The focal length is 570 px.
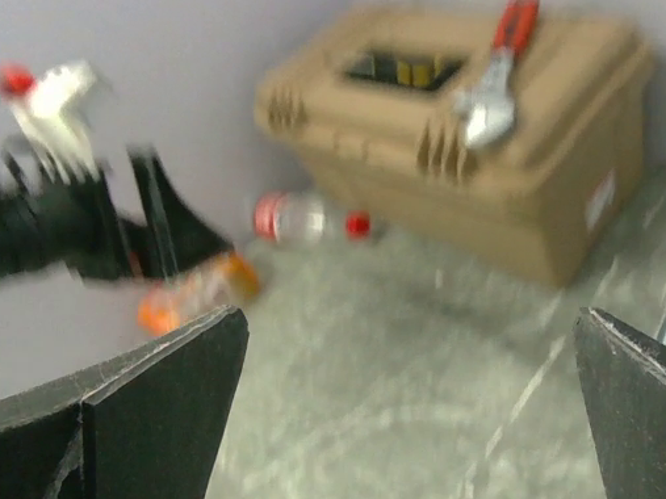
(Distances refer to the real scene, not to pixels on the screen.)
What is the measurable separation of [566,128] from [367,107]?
214mm

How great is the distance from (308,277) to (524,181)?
15.76 inches

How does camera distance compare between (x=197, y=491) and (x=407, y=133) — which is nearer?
(x=197, y=491)

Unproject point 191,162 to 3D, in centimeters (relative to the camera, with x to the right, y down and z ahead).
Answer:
(-19.2, -12.1, 83.7)

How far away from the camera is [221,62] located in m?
0.817

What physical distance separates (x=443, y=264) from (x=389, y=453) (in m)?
0.240

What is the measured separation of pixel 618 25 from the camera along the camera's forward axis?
49.7cm

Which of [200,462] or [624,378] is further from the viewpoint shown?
[200,462]

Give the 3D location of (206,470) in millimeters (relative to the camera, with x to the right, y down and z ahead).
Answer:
(-28, 50, 134)

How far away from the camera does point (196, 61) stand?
799mm

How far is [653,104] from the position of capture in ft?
1.960

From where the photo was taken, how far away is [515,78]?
0.505m

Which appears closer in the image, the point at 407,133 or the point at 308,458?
the point at 407,133

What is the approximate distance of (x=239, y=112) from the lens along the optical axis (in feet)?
2.802

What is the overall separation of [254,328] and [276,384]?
106 millimetres

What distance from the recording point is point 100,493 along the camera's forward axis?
0.093 meters

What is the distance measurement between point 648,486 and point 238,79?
2.686ft

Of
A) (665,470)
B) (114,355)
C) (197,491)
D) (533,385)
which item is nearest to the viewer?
(665,470)

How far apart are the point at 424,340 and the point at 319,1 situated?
0.546 meters

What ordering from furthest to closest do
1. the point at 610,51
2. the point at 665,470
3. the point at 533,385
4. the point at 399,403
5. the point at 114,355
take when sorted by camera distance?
the point at 114,355
the point at 399,403
the point at 533,385
the point at 610,51
the point at 665,470

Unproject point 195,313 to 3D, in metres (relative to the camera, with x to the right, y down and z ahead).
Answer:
(-0.169, 0.080, 0.756)

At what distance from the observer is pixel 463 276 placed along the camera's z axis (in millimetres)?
667

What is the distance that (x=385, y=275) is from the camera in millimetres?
730
